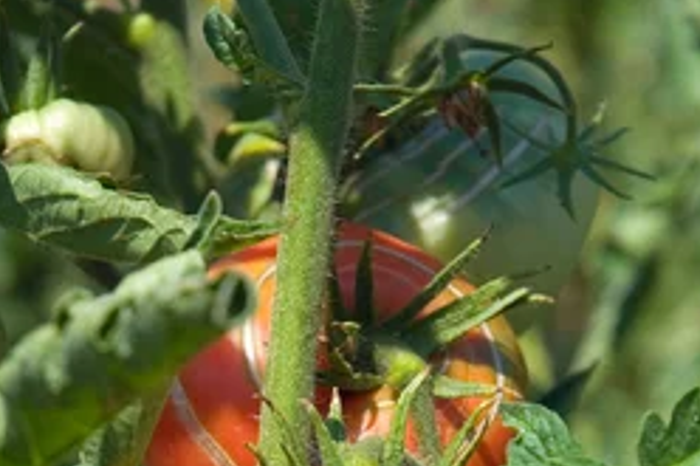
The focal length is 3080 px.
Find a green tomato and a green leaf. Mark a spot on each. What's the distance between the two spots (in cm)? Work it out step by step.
Green tomato: at (481, 190), depth ≈ 80.4 cm
Green leaf: at (80, 374), depth ≈ 57.4 cm
Gap in the image plane ≈ 11.0 cm
Depth gap = 80.4 - 57.4 = 23.0 cm
Straight-line distance = √(gap in the image plane² + depth gap²) = √(11.0² + 23.0²) = 25.5 cm
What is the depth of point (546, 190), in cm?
81.5
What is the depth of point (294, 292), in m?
0.69
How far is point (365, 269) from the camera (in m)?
0.73
